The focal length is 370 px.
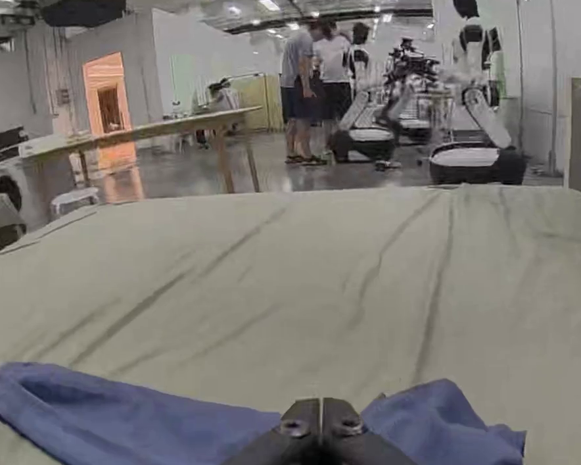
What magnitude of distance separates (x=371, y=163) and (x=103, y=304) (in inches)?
145.32

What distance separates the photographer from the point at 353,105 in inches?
153.13

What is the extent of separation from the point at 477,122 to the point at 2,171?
3.714 m

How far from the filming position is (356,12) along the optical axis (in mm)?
7491

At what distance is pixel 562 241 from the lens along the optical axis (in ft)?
2.153

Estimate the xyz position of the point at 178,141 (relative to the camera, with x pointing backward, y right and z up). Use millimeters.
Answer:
(-7329, -2311, 1857)

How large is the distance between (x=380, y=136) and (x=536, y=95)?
1715 mm

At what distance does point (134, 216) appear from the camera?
4.123ft

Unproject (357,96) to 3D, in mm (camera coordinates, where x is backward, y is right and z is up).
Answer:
(-3824, 703, 1478)

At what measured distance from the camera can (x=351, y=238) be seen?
32.18 inches

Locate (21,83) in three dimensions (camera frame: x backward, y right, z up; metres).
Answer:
(-6.290, -5.807, 3.199)

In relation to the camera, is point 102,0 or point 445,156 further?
point 102,0

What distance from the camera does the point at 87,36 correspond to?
262.95 inches

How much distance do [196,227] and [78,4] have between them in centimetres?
708.2

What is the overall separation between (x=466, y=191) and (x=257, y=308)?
2.714 ft

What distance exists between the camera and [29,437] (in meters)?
0.333

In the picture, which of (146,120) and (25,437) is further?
(146,120)

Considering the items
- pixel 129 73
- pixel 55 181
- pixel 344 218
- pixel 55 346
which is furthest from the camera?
pixel 129 73

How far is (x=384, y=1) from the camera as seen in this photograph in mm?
7252

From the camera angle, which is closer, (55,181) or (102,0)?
(55,181)

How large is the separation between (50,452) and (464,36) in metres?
2.771

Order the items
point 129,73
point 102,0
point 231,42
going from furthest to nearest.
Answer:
point 231,42 → point 129,73 → point 102,0

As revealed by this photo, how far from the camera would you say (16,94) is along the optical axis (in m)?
6.224
